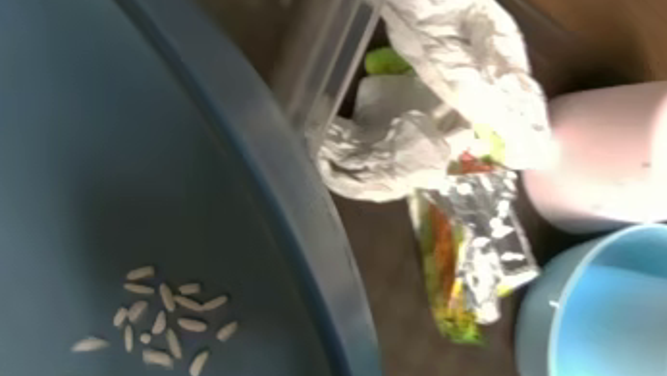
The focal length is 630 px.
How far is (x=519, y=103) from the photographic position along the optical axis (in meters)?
0.276

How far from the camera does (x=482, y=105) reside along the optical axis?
0.269 metres

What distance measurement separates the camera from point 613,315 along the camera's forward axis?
0.894ft

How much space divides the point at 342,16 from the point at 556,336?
0.166 metres

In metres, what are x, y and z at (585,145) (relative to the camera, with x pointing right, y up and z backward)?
(0.115, 0.019, -0.279)

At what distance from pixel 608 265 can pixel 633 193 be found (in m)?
0.060

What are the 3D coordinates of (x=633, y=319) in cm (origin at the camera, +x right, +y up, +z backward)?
(13.0, -5.7, -26.2)

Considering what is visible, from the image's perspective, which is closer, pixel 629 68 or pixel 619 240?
pixel 619 240

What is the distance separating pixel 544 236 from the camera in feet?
1.053

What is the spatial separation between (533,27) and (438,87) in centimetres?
9.7

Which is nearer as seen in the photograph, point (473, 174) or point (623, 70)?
point (473, 174)

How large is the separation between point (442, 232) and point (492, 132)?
52 mm

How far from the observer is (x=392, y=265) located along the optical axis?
29.4cm

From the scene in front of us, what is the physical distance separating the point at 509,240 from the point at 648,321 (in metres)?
0.071

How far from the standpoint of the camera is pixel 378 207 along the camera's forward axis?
0.967 feet

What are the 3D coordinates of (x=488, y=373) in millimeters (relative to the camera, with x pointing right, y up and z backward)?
(77, -92, -306)

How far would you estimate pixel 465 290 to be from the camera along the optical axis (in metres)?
0.248

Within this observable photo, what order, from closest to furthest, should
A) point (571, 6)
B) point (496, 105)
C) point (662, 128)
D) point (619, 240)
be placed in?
point (662, 128) < point (496, 105) < point (619, 240) < point (571, 6)

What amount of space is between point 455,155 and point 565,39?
0.386 ft

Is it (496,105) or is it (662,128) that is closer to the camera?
(662,128)

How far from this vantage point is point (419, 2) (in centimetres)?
27.1

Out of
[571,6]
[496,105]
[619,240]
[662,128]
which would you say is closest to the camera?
[662,128]

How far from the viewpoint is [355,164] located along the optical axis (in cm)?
26.0
